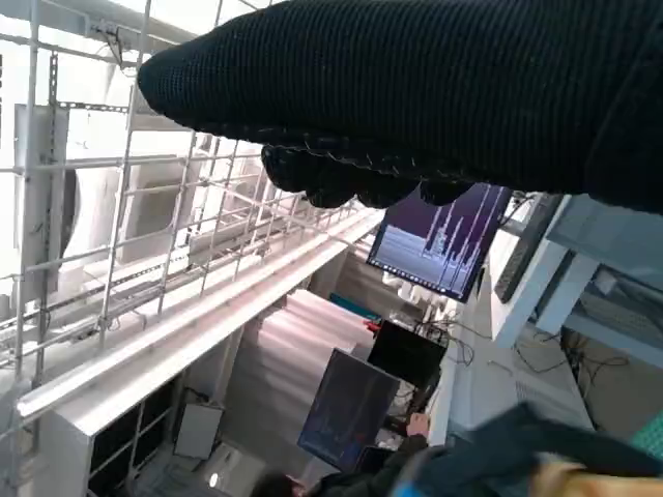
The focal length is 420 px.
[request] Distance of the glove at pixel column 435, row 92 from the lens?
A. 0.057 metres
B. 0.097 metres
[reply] A.
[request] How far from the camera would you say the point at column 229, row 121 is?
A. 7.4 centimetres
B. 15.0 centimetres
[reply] A.
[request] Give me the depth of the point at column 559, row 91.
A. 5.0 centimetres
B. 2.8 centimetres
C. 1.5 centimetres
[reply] A.
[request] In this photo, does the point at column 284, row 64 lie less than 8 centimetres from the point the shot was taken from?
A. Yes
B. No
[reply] A.
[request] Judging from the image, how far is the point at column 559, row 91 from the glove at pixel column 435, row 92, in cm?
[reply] 1.5 centimetres.
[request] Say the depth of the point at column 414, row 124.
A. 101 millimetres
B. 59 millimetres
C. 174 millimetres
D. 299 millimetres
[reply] B.
